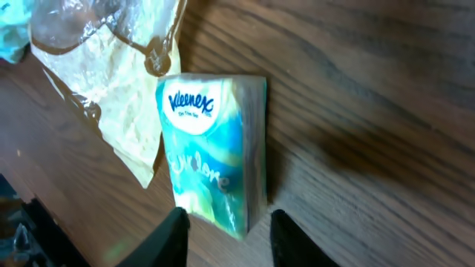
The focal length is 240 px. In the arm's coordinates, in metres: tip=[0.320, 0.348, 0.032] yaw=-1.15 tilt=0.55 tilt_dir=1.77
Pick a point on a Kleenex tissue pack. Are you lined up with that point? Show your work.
Kleenex tissue pack: pixel (214, 151)
Spot straight below the gripper: (252, 201)
Gap right in the image ≈ -0.014 m
Gap up in the image ≈ 0.024 m
Image right, in the arm's axes = (cos(yaw), sin(yaw)) = (cos(-1.15), sin(-1.15)) = (0.408, -0.913)
Image up, in the arm's axes = (-sin(yaw), cos(yaw)) = (0.913, 0.408)
Move = gap right × image right + gap up × image up = -0.014 × (0.408, -0.913) + 0.024 × (0.913, 0.408) = (0.016, 0.023) m
New position = tip + move = (0.320, 0.348) + (0.016, 0.023) = (0.336, 0.371) m
Length of the move = √(0.016² + 0.023²) = 0.028 m
Lined up (within 0.02 m)? 0.028 ≥ 0.02, so no
